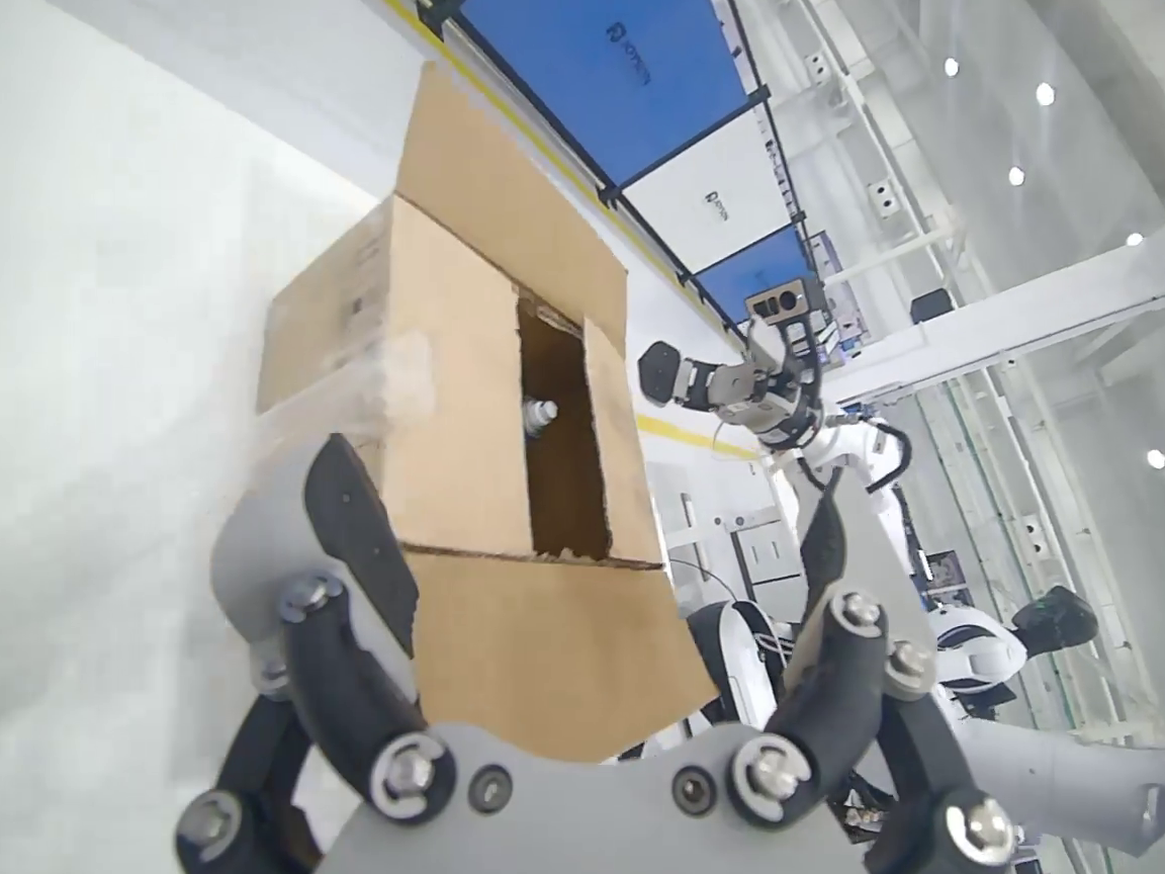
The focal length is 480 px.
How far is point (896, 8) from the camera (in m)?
6.805
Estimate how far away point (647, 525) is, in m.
0.461
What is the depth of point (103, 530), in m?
0.256
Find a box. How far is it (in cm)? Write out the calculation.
Pixel: (471, 294)
Edge pixels: (370, 215), (658, 729)
Span in pixels = sqrt((658 - 370)**2 + (729 - 215)**2) = 589 px
True span ~ 39.8 cm
Depth = focal length * true span / span in pixels = 480 * 39.8 / 589 = 32.4 cm
